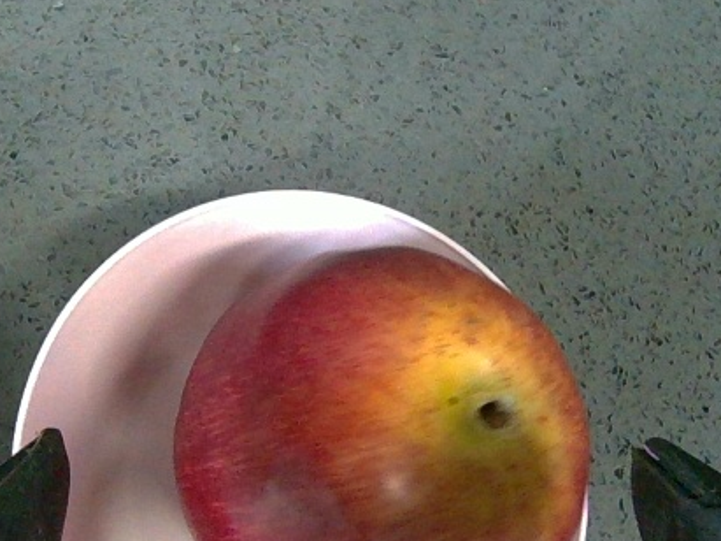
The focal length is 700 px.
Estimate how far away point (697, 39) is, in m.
0.261
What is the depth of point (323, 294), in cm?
12.1
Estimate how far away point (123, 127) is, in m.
0.211
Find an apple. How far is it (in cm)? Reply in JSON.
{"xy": [383, 424], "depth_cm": 10.9}
